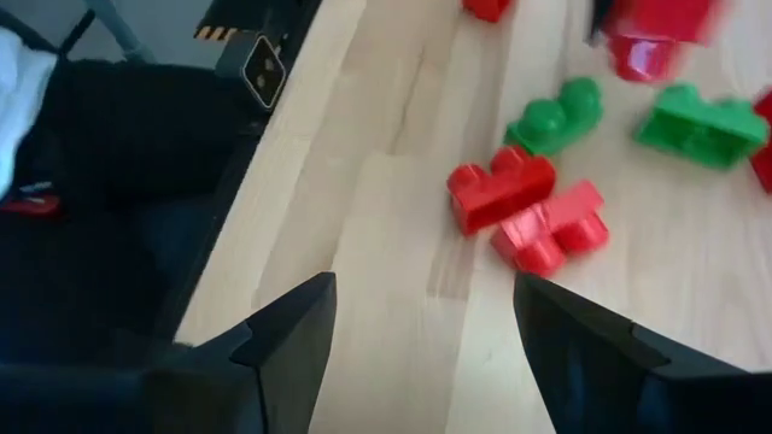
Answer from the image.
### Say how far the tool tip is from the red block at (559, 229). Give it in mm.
153 mm.

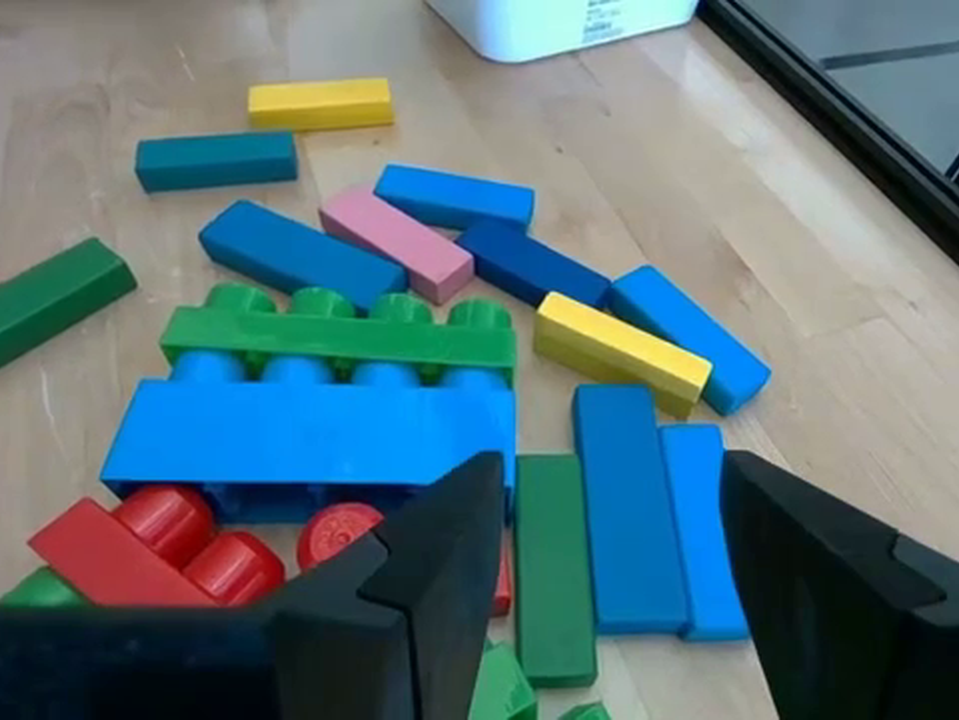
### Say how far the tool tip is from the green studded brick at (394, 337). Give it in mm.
149 mm.

